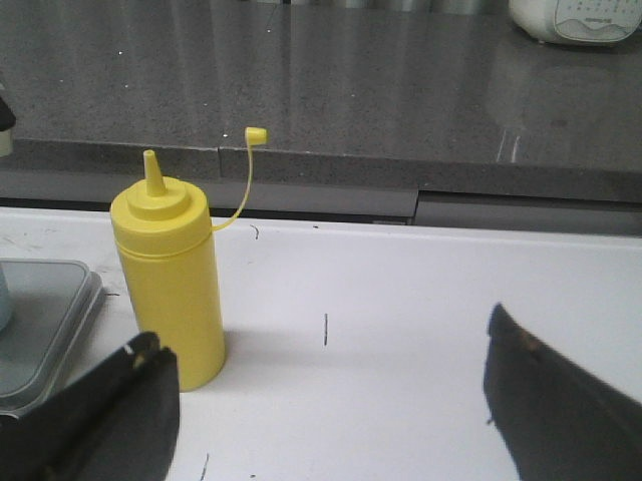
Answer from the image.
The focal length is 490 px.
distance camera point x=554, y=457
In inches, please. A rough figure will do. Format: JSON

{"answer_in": 3}

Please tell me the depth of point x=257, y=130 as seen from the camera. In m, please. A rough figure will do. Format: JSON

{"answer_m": 0.29}

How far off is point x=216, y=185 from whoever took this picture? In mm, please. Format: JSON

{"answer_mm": 569}

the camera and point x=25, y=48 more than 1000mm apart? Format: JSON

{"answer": false}

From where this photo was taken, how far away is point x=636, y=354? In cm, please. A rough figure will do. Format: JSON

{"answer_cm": 45}

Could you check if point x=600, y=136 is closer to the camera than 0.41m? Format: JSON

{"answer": false}

